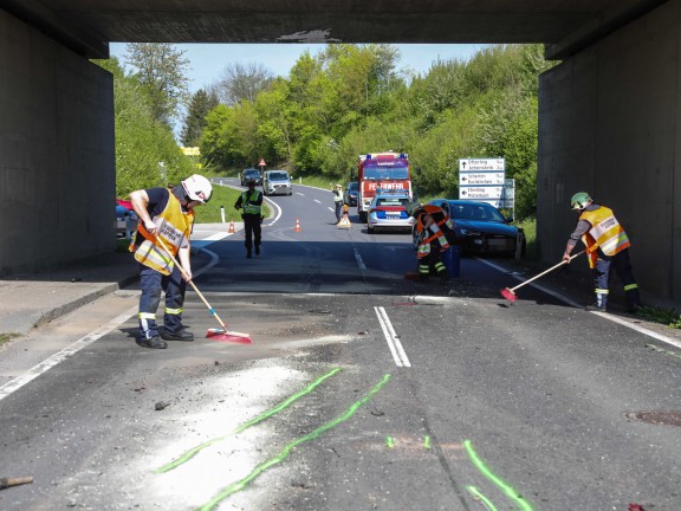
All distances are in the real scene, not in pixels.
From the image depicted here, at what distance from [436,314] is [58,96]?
10.6m

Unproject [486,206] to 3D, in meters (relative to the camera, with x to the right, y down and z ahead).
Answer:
(4.31, -1.45, 24.88)

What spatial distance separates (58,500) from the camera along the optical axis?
446 centimetres

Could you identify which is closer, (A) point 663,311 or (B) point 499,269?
(A) point 663,311

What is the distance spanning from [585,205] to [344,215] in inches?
1056

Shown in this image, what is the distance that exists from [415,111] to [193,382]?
233 ft

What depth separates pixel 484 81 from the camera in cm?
6421

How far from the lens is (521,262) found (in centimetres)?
2097

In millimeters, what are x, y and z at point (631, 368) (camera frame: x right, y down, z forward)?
(2780, 1077, 8020)

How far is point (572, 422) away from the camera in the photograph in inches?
237

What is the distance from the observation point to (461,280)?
53.8 ft

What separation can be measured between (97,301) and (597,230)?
24.9ft

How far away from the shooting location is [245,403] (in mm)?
6457

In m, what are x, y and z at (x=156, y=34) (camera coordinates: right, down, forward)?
(-3.95, -4.73, 18.15)

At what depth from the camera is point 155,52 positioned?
7047 cm

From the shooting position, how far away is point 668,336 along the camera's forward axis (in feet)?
32.8

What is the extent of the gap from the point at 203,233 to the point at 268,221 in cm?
1009

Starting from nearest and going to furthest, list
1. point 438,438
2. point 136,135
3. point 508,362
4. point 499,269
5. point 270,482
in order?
point 270,482, point 438,438, point 508,362, point 499,269, point 136,135

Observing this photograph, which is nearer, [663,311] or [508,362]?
[508,362]

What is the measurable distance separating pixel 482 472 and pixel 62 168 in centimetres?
1537

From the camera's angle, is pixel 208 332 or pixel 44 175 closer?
pixel 208 332

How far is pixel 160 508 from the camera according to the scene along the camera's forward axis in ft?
14.2

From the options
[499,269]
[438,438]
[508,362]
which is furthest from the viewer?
[499,269]
